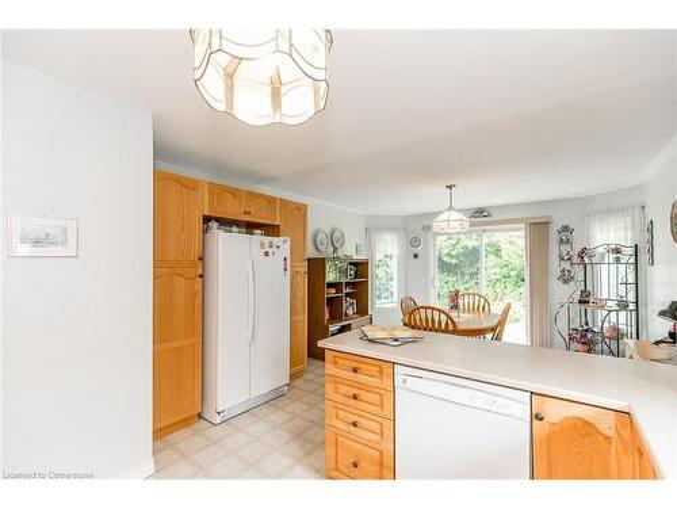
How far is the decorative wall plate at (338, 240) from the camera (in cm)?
513.1
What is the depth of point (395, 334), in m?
1.875
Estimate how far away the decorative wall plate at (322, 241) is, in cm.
484.0
